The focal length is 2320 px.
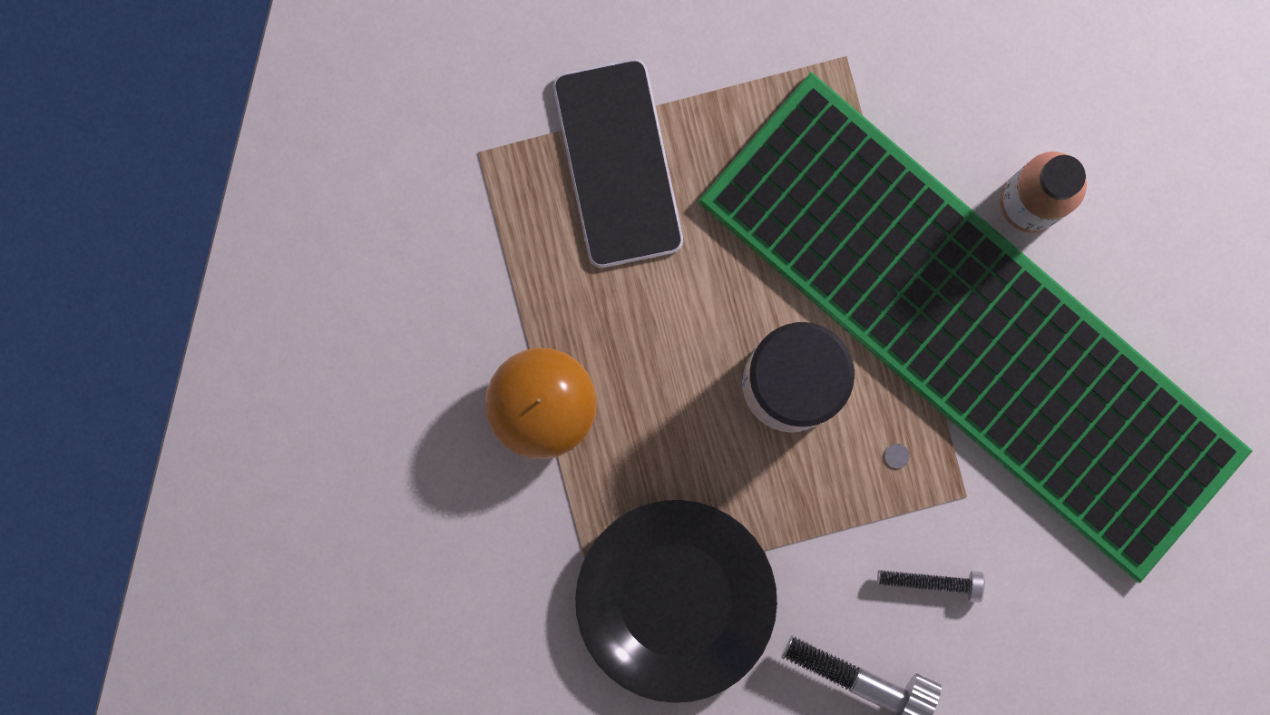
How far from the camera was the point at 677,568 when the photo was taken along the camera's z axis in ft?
5.66

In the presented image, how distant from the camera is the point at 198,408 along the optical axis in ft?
5.69

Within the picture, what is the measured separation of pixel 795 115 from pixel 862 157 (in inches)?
2.33

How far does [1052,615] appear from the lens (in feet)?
5.67

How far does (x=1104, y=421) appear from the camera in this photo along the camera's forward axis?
5.645 ft

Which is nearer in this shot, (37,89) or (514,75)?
(514,75)

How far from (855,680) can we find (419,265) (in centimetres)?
44.8

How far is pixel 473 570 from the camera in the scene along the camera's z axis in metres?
1.73

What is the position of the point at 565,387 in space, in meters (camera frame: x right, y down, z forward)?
(-0.050, 0.022, 1.666)

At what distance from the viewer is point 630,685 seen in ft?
5.58

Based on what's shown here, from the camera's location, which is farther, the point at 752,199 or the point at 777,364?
the point at 752,199

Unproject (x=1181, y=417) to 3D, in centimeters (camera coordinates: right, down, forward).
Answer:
(40.6, 4.5, 172.1)

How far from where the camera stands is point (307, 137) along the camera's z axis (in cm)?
175.0

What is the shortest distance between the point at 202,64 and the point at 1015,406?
3.992ft

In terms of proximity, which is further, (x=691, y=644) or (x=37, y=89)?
(x=37, y=89)

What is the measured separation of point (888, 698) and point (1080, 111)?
0.47 metres

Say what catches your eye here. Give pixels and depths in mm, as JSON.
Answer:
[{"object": "bottle", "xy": [1043, 191], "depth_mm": 1637}, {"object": "phone", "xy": [618, 163], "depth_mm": 1741}]

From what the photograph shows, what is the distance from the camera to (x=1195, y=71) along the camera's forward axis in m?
1.76
